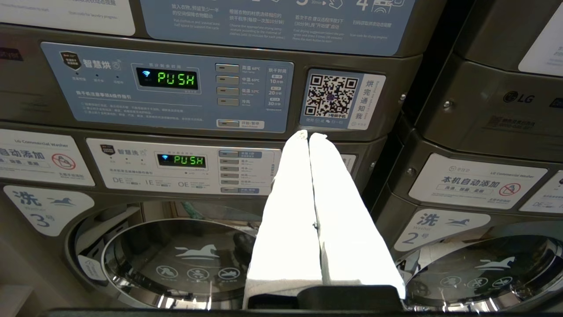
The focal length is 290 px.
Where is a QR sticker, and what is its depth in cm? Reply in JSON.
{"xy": [331, 93], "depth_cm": 38.0}
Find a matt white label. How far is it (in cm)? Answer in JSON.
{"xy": [456, 182], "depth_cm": 49.6}
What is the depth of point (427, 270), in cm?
73.6
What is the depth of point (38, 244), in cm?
64.8
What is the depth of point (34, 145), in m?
0.422
